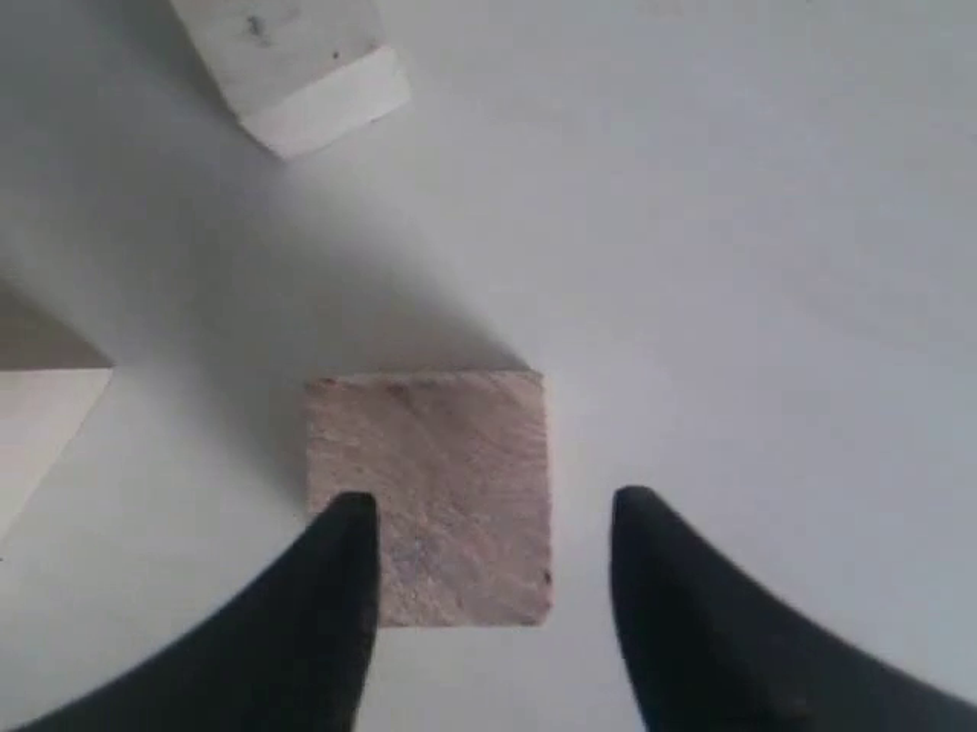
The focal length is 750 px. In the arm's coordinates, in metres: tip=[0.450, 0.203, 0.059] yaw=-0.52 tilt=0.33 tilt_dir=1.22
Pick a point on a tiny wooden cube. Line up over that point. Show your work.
Tiny wooden cube: pixel (446, 449)
Spot straight below the gripper: (498, 503)
Error right in the picture ≈ -0.010 m
Error up in the picture ≈ 0.010 m
Picture right, in the arm's axes = (cos(yaw), sin(yaw)) = (cos(-0.52), sin(-0.52)) = (0.868, -0.497)
Picture up, in the arm's axes = (-sin(yaw), cos(yaw)) = (0.497, 0.868)
Move = error right · picture right + error up · picture up = -0.010 · (0.868, -0.497) + 0.010 · (0.497, 0.868) = (-0.004, 0.014) m
Target = tip + move = (0.450, 0.203) + (-0.004, 0.014) = (0.446, 0.217) m
Distance to move = √((-0.004)² + 0.014²) = 0.015 m
Lined up before moving (within 0.02 m)? 0.015 < 0.02, so yes
